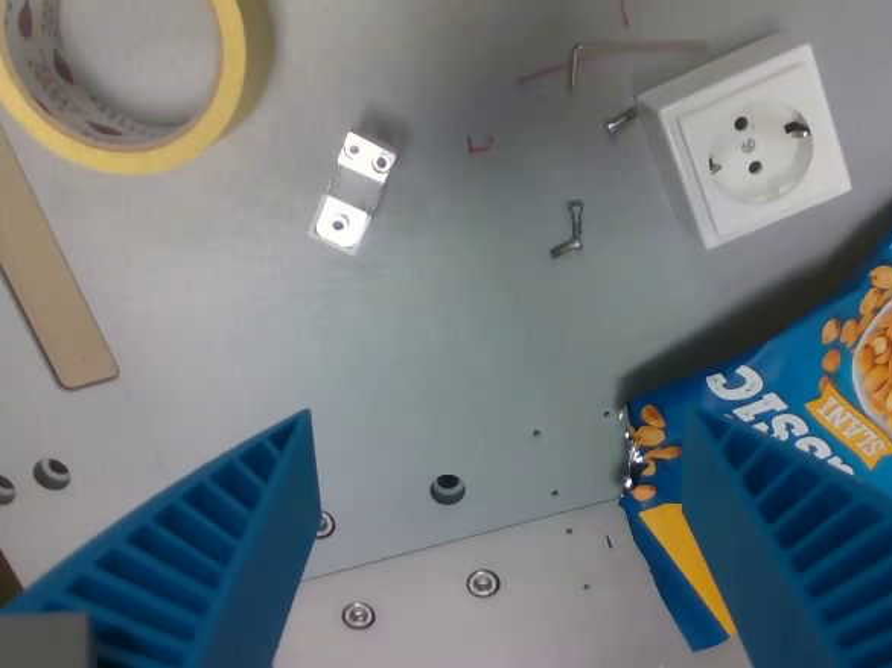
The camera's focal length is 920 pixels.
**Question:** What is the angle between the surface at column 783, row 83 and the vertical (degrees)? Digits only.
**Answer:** 74

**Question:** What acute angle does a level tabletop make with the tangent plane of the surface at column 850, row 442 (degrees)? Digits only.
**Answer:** 11

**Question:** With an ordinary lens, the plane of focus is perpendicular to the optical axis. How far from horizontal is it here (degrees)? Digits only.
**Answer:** 21

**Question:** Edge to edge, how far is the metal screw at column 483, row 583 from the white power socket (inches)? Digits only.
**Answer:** 8.5

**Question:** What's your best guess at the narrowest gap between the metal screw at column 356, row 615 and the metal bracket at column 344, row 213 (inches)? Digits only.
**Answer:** 8.0

